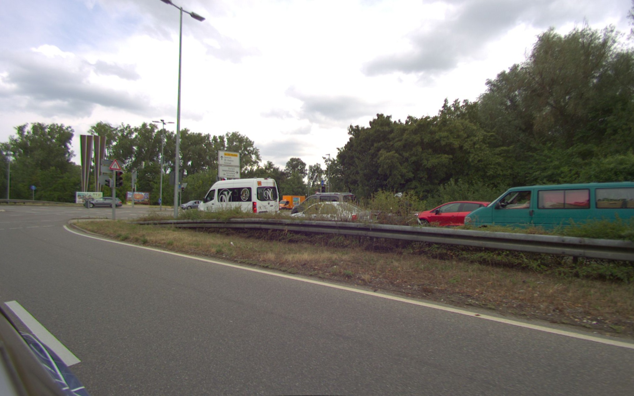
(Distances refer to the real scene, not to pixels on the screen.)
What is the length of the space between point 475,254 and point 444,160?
25394 millimetres

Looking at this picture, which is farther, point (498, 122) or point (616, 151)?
point (498, 122)

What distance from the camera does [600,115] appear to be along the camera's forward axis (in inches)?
1062

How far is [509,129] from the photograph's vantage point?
115 ft

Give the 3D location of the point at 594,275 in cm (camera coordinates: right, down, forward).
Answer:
(434, 118, 507)

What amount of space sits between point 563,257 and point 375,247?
3.48 meters

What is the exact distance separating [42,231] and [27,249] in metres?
7.20

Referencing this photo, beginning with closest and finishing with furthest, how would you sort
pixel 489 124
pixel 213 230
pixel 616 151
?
pixel 213 230 → pixel 616 151 → pixel 489 124

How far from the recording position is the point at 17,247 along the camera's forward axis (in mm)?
10439

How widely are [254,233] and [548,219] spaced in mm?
8601

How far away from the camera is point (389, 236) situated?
7.36 m

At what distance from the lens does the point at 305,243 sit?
30.0 feet

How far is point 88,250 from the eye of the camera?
978cm

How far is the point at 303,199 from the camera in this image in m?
9.34

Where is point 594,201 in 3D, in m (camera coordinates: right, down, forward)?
(7.21, 0.12, 8.41)

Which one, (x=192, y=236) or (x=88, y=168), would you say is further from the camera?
(x=88, y=168)

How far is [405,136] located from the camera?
105ft

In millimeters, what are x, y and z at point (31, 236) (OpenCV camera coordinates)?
(-11810, 1612, 13850)

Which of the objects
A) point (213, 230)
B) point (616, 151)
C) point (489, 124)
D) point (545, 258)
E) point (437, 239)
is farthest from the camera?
point (489, 124)

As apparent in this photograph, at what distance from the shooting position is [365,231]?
25.8 ft

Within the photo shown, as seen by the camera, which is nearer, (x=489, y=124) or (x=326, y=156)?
(x=489, y=124)

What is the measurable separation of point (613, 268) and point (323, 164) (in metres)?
53.2

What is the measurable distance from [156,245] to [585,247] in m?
10.3
